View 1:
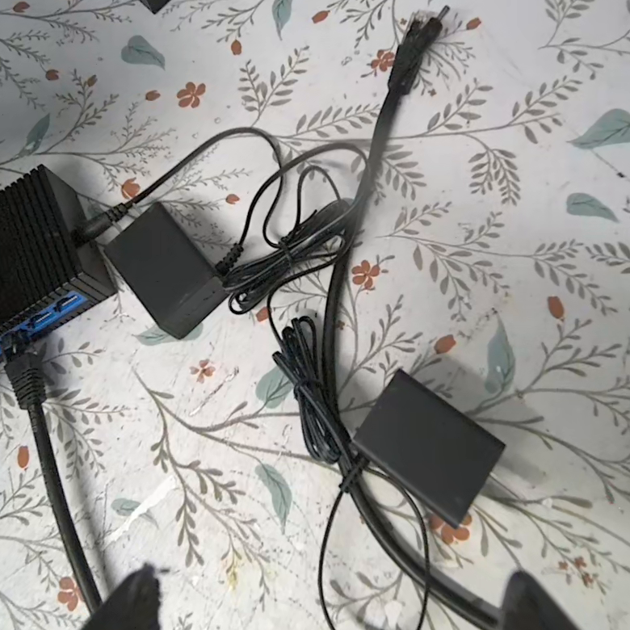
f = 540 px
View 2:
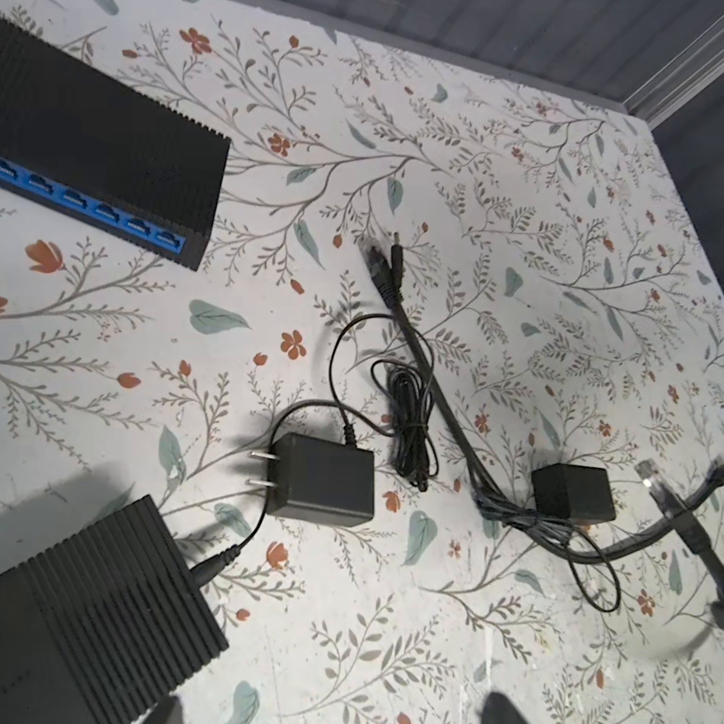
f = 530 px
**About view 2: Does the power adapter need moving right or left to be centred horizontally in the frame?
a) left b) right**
a

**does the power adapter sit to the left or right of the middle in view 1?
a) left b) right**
b

